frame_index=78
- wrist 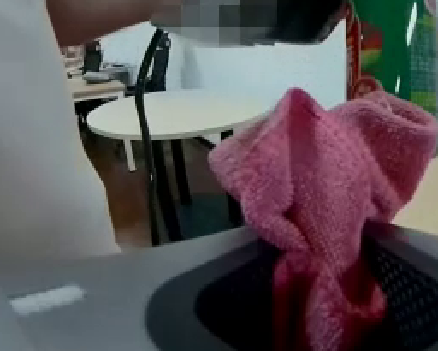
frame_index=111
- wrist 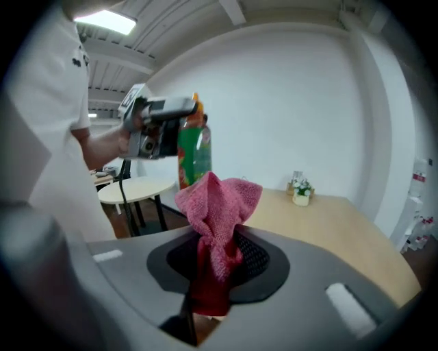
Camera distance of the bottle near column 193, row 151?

5.3 in

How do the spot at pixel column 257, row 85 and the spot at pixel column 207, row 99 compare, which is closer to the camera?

The spot at pixel column 257, row 85

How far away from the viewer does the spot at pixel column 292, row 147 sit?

31.0 in

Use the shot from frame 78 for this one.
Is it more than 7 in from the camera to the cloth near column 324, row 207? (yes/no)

No

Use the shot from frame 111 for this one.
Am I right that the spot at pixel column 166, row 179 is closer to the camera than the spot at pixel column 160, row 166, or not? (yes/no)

Yes

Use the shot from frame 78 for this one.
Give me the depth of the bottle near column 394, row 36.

3.3 in

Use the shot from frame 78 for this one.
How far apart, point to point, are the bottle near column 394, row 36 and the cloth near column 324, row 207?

3.3 in

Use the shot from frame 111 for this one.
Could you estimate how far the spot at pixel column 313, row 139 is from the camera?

27.1 in

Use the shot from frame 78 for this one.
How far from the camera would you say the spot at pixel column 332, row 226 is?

3.3 in

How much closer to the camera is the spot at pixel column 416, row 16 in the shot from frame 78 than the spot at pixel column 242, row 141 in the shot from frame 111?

35.5 in

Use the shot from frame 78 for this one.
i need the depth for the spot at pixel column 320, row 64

45.5 in

